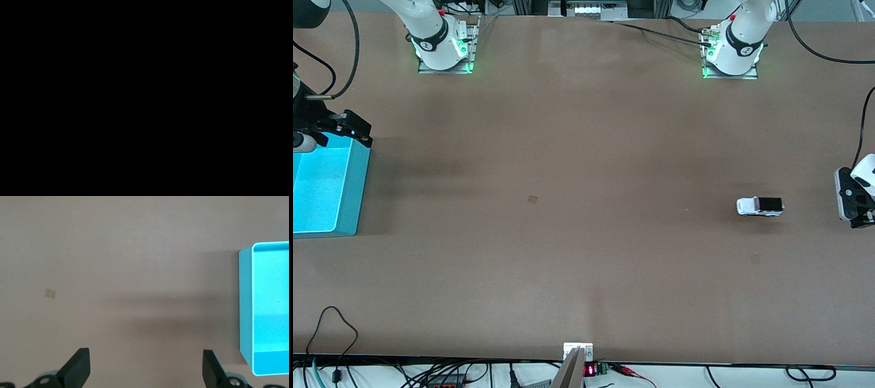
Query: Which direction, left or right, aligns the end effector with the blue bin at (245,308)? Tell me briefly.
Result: right
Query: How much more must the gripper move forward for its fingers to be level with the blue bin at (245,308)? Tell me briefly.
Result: The blue bin at (245,308): 0.332 m.
